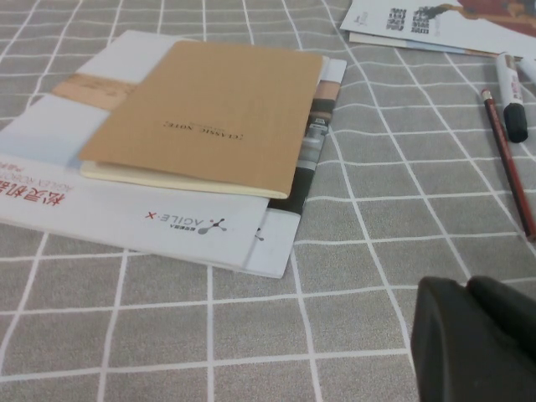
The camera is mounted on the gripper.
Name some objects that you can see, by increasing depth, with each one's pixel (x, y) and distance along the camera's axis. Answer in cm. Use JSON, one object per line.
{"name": "dark red pencil", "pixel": [528, 224], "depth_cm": 31.6}
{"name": "brown notebook", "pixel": [218, 117], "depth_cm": 37.8}
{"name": "white marker", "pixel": [514, 115], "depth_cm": 39.6}

